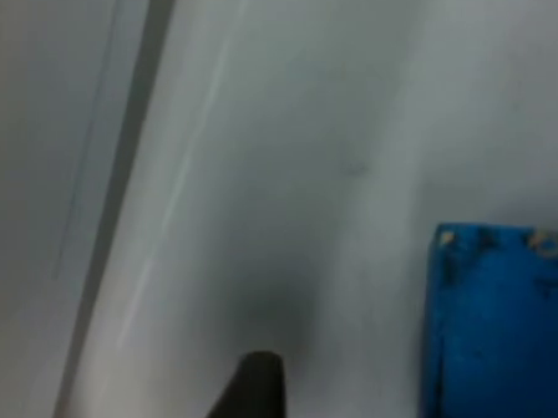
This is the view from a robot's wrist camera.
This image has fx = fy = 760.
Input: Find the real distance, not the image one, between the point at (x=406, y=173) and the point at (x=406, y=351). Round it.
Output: About 4 cm apart.
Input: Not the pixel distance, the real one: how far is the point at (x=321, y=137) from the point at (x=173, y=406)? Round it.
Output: They're about 7 cm apart.
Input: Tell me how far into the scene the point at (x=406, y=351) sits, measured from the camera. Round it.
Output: Roughly 16 cm from the viewpoint.
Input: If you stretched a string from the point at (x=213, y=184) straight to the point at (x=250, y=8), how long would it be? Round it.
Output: It comes to 4 cm.
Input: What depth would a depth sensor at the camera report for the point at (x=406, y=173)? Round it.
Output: Somewhere near 16 cm.
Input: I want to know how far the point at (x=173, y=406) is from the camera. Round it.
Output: Depth: 16 cm.
